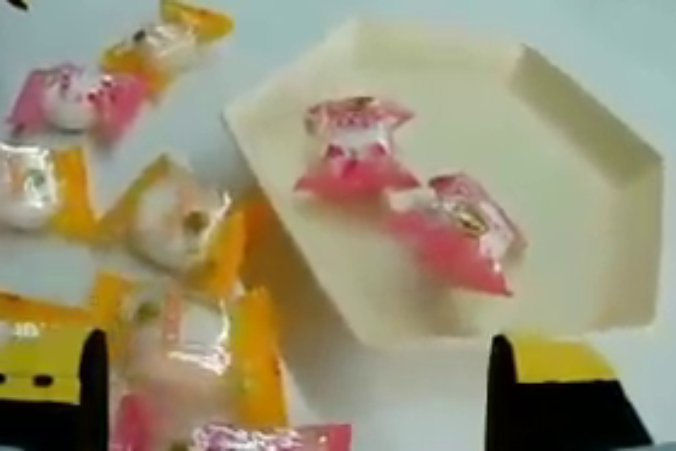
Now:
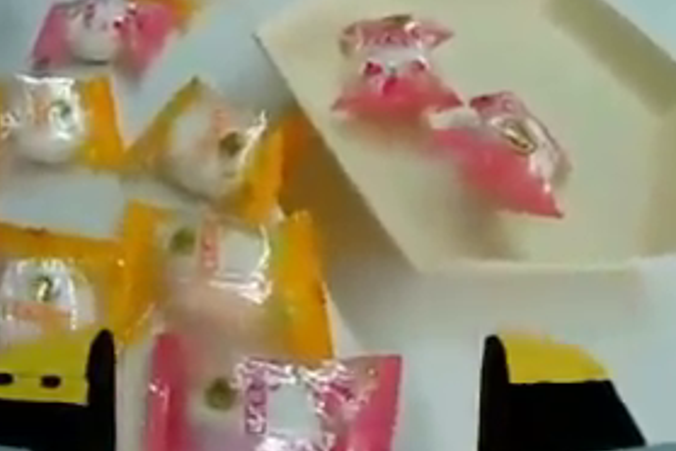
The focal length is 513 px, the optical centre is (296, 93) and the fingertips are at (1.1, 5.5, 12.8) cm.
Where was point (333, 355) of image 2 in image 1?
[286, 423]
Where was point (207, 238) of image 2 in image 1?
[169, 312]
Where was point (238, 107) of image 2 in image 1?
[203, 186]
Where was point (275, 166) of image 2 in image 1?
[237, 243]
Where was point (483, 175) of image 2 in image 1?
[436, 256]
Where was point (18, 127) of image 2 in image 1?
out of view
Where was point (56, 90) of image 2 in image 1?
[32, 160]
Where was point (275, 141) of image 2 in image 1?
[237, 220]
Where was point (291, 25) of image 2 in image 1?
[259, 104]
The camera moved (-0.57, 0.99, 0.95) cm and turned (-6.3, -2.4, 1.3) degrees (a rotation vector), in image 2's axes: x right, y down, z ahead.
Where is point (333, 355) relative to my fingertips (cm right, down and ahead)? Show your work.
In image 1: (286, 423)
Lens distortion: too large to triangulate
Estimated depth ≈ 12.9 cm
Right of the camera ≈ 1.0 cm
Down from the camera ≈ 7.3 cm
From the fingertips = (right, down, depth) − fingertips = (1.0, 7.3, 12.9) − (1.1, 5.5, 12.8) = (-0.1, 1.8, 0.1) cm
Between the fingers? maybe
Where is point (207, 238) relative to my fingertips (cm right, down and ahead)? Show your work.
In image 1: (169, 312)
Lens distortion: too large to triangulate
Estimated depth ≈ 14.5 cm
Right of the camera ≈ -2.6 cm
Down from the camera ≈ 4.3 cm
From the fingertips = (right, down, depth) − fingertips = (-2.6, 4.3, 14.5) − (1.1, 5.5, 12.8) = (-3.7, -1.2, 1.7) cm
Between the fingers? no
